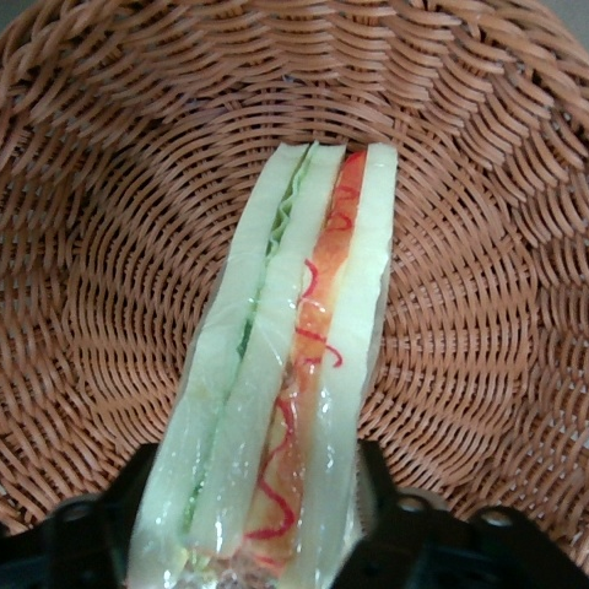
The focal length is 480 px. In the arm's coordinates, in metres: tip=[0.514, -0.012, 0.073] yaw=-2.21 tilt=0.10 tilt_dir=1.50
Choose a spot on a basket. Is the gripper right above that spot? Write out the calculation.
Basket: at (101, 150)
Spot straight below the gripper: (288, 453)
Offset right in the picture ≈ -0.082 m
Offset up in the picture ≈ 0.106 m
Picture right, in the arm's axes = (cos(yaw), sin(yaw)) = (cos(-2.21), sin(-2.21)) = (-0.597, -0.803)
Picture up, in the arm's axes = (-sin(yaw), cos(yaw)) = (0.803, -0.597)
Move = offset right × picture right + offset up × picture up = -0.082 × (-0.597, -0.803) + 0.106 × (0.803, -0.597) = (0.134, 0.003) m
Goal = tip + move = (0.514, -0.012) + (0.134, 0.003) = (0.648, -0.009) m
Distance to move = √(0.134² + 0.003²) = 0.134 m
Lined up (within 0.02 m)? 0.134 ≥ 0.02, so no
